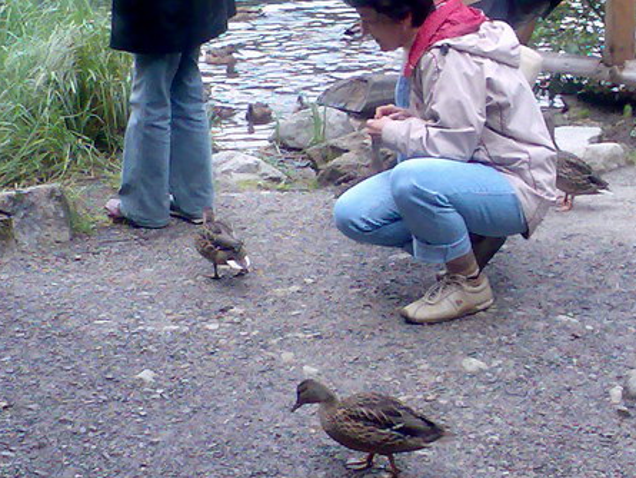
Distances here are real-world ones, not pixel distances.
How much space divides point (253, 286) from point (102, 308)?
61cm

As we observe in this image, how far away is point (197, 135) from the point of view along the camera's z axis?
6020 mm

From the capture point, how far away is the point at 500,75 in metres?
4.52

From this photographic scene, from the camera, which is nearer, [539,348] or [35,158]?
[539,348]

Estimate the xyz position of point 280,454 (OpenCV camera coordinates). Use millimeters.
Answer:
(-111, 641, 4068)

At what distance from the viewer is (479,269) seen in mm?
4911

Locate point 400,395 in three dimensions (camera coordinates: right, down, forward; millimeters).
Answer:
(264, 500, 4369)

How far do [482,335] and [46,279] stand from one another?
6.07ft

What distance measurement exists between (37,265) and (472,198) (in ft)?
6.71

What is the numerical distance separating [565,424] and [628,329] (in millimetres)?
733

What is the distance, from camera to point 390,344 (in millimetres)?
4734

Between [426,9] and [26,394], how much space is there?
1.82 m

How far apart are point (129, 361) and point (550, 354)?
144cm

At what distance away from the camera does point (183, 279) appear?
18.0ft

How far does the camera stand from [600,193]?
21.2ft

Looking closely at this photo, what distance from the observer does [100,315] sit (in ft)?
16.7

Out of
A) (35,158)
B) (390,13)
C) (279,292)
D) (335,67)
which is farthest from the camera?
(335,67)

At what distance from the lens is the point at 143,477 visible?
3.94m

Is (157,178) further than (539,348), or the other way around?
(157,178)

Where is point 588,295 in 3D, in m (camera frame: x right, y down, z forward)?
(1.00, 0.21, 5.08)

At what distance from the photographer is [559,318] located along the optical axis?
4875 mm

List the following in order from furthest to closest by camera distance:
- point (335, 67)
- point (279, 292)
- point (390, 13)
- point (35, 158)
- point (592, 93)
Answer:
1. point (335, 67)
2. point (592, 93)
3. point (35, 158)
4. point (279, 292)
5. point (390, 13)

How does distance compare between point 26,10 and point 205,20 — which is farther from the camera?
point 26,10
